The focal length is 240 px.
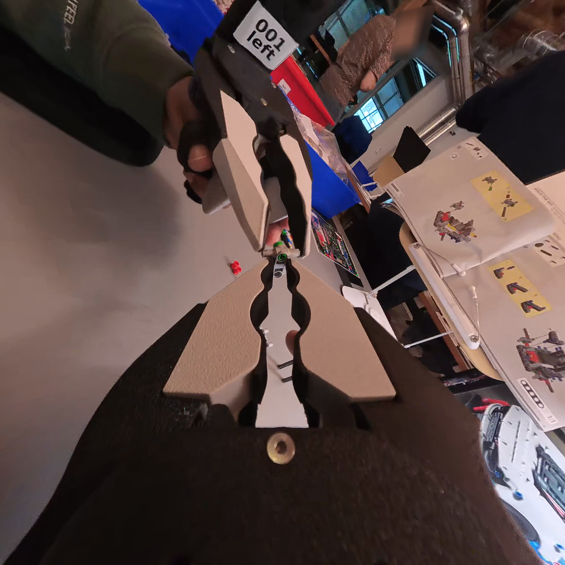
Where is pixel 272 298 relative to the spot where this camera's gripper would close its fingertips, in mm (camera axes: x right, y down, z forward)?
(-13, 35, 162)

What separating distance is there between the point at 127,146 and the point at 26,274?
0.158m

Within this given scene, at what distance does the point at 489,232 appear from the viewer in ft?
1.394

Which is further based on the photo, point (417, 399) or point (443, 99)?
point (443, 99)

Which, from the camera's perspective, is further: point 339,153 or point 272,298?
point 339,153

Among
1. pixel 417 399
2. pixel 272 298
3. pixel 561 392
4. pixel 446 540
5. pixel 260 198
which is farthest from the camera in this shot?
pixel 561 392

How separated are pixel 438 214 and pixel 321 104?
0.575 meters

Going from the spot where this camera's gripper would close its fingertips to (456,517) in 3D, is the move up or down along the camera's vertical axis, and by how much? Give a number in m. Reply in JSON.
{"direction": "down", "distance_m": 0.055}

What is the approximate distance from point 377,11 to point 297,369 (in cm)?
720.8

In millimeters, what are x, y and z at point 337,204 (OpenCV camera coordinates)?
(150, -213, 652)

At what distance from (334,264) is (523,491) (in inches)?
19.50

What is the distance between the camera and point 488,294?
41.0 cm

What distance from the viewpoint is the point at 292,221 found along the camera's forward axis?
16.5cm

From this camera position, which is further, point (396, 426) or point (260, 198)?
point (260, 198)

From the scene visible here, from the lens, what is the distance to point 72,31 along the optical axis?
0.181 meters

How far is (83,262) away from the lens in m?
0.168

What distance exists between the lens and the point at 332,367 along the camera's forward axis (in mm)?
71

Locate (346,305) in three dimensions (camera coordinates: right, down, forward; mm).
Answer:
(26, 9, 96)

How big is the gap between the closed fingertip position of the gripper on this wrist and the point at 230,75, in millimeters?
124

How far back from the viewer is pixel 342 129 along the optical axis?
3.899 metres

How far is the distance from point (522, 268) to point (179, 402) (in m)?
0.562

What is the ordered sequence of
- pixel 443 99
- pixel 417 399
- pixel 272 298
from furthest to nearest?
1. pixel 443 99
2. pixel 272 298
3. pixel 417 399

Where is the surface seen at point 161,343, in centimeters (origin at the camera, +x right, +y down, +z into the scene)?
(-4.0, 2.0, 7.8)

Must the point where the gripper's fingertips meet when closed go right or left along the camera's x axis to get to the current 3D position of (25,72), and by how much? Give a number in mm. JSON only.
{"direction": "left", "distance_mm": 202}

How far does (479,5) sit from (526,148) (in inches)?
189.05

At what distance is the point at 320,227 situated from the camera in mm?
618

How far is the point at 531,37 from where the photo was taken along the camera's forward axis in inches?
101.73
